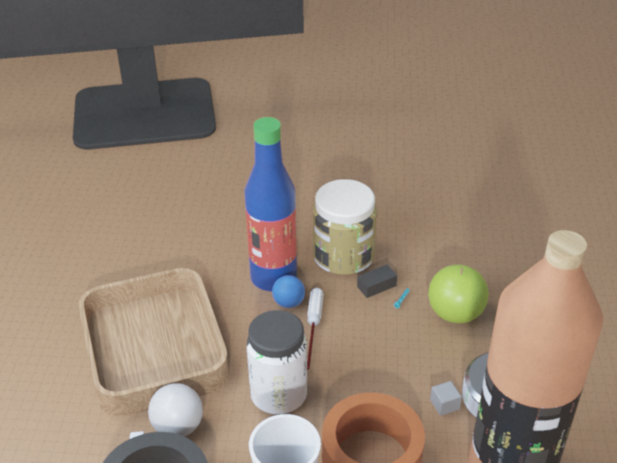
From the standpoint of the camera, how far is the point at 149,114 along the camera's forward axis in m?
1.392

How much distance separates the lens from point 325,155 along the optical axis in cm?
132.3

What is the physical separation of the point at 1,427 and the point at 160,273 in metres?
0.255

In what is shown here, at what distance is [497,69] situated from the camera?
1.510m

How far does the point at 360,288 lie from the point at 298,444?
285 millimetres

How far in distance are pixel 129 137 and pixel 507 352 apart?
2.552 ft

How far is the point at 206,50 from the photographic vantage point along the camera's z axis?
1.564m

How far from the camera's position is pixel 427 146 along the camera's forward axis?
1340 mm

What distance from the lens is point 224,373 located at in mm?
982

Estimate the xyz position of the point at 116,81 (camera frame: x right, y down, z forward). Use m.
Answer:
(-0.325, -0.254, 1.487)

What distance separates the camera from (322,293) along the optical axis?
3.575ft

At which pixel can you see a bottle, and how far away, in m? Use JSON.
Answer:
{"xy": [538, 359], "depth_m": 0.736}

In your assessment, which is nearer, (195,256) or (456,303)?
(456,303)

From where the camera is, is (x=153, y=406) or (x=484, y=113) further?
(x=484, y=113)

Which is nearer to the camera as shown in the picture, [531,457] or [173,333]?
[531,457]

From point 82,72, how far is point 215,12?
1.060 feet

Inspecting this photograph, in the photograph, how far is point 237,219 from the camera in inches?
47.71

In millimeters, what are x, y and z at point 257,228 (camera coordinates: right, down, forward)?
(-60, -3, 1042)
